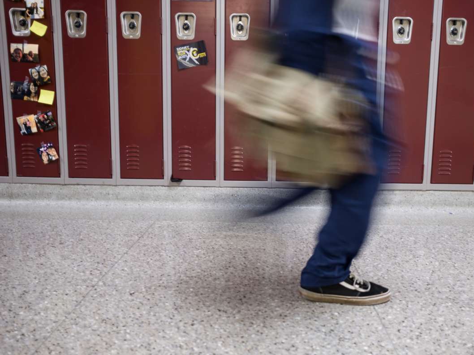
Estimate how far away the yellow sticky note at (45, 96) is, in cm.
357.8
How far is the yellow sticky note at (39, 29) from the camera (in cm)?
349.6
